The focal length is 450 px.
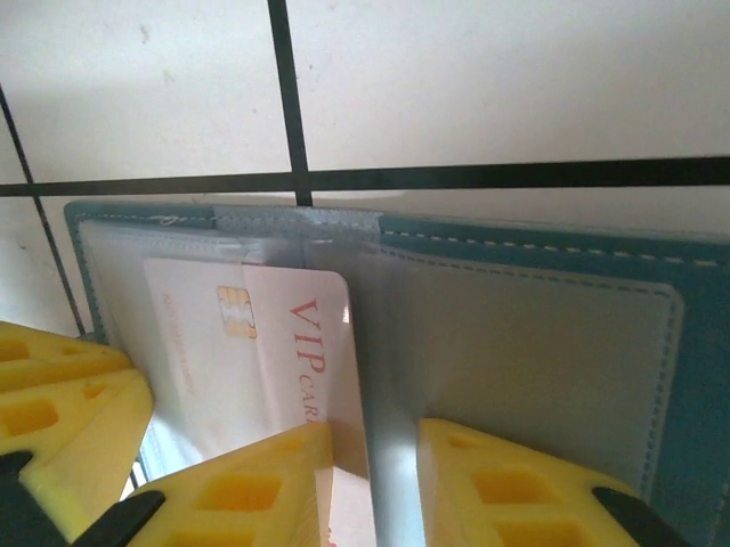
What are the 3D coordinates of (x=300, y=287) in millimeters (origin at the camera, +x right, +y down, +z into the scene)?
(-12, 2, 86)

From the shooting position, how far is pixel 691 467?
70 mm

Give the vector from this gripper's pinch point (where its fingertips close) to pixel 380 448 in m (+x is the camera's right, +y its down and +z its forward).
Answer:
(0.001, 0.002, 0.004)

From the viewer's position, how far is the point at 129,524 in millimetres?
57

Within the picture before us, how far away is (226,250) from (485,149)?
54mm

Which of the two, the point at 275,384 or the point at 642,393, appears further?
the point at 275,384

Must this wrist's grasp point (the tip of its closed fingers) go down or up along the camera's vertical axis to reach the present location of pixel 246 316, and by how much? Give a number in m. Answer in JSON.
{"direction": "up", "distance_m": 0.026}

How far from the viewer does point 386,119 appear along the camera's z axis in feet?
0.257

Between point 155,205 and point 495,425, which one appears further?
point 155,205

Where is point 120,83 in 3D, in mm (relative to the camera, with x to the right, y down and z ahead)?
(-57, -46, 104)

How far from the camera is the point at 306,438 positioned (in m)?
0.081

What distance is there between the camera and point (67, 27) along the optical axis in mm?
106

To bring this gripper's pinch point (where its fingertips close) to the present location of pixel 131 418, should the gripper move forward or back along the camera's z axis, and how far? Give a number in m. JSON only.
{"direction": "forward", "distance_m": 0.022}

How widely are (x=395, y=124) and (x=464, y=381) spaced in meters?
0.048

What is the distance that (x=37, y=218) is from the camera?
141 millimetres

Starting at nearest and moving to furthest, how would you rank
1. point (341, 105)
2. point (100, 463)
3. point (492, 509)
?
point (492, 509) → point (341, 105) → point (100, 463)

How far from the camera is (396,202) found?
83mm

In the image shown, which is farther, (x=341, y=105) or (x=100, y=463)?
(x=100, y=463)

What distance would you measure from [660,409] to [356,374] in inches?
2.00

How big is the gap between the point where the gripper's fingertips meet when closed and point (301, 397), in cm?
1.8

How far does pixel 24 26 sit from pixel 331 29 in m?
0.090

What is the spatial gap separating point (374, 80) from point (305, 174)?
2.3 cm

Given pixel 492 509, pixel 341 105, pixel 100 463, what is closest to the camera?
pixel 492 509

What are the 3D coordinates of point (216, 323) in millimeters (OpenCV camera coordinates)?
(-33, 10, 100)

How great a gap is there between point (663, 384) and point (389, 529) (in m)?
0.068

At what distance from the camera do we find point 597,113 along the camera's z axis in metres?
0.064

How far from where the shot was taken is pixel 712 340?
2.50 inches
